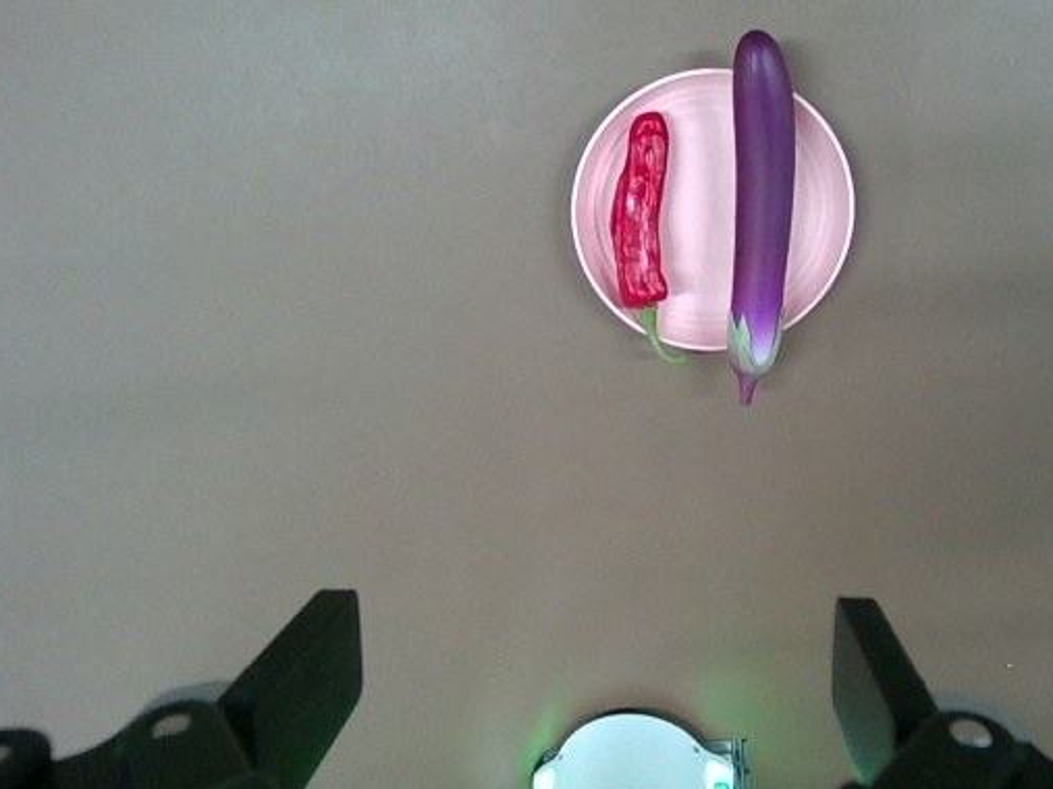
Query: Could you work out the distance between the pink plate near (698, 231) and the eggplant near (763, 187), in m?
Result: 0.080 m.
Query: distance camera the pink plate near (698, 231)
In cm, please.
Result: 59.1 cm.
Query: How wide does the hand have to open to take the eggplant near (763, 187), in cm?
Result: 3.7 cm.
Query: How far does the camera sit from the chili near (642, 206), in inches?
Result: 21.8 in.
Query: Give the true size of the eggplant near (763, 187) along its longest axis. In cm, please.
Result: 22.6 cm.
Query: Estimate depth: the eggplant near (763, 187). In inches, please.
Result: 20.6 in.
